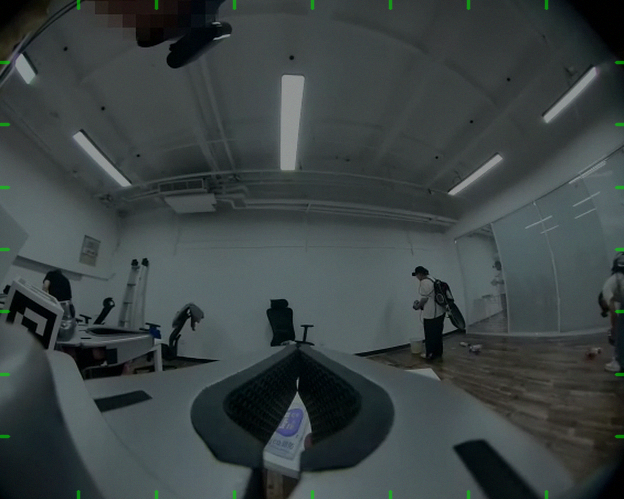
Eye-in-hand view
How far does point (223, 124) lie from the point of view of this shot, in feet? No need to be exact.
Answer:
Somewhere near 6ft.
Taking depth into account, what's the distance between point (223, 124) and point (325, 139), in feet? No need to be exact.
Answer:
I'd say 5ft.
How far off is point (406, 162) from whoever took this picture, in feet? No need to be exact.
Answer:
10ft or so.
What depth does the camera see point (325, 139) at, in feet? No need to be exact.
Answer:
Its depth is about 8ft.
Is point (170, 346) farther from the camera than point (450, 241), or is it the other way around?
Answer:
That's point (450, 241).
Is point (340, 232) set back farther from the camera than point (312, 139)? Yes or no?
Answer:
yes
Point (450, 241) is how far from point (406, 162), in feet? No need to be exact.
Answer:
They're about 8ft apart.
